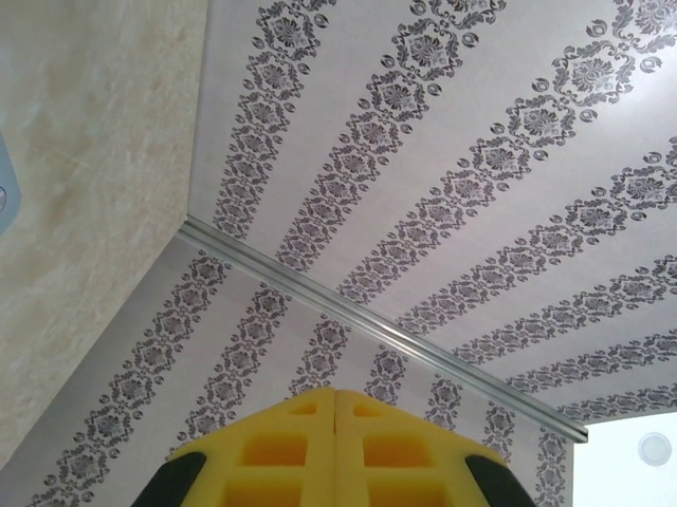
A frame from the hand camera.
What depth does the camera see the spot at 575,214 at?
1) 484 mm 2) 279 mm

1

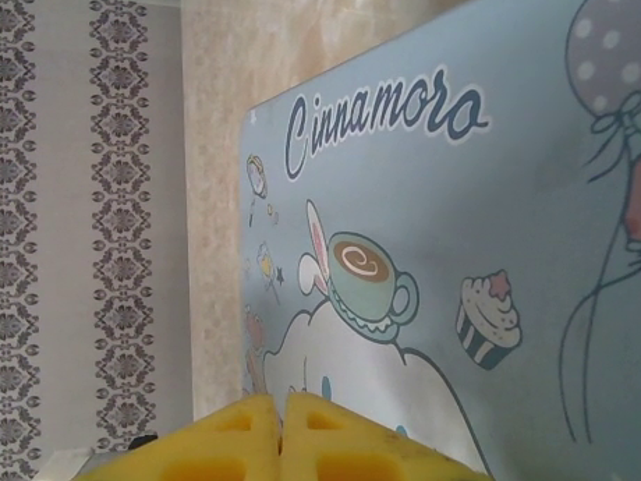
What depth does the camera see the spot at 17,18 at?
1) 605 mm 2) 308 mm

1

